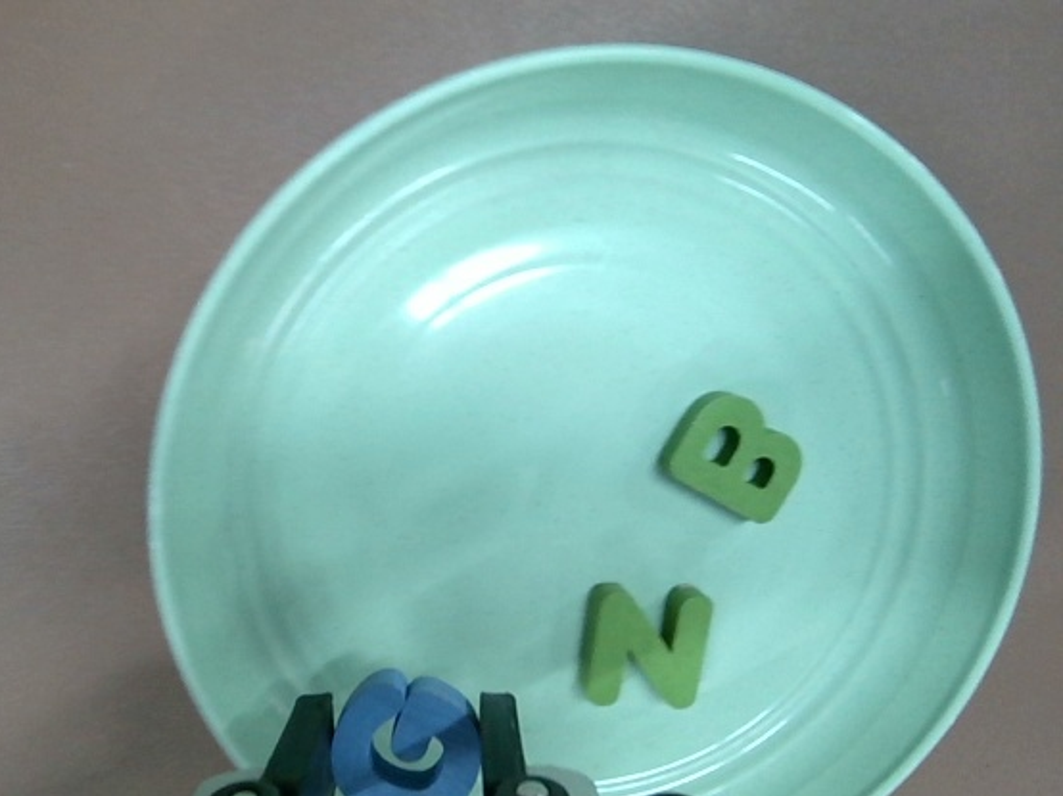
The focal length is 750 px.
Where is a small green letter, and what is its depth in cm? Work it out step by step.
Pixel: (724, 455)
Endpoints: (682, 422), (790, 487)
Size in pixels = √((790 − 682)² + (487 − 422)²) = 126 px
Actual size ≈ 3.1 cm
Depth = focal length × actual size ÷ size in pixels = 750 × 3.1 ÷ 126 = 18.5 cm
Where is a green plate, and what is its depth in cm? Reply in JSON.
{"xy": [446, 353], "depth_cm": 17.6}
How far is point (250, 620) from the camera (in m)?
0.175
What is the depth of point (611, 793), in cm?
19.9
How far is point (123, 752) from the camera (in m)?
0.195
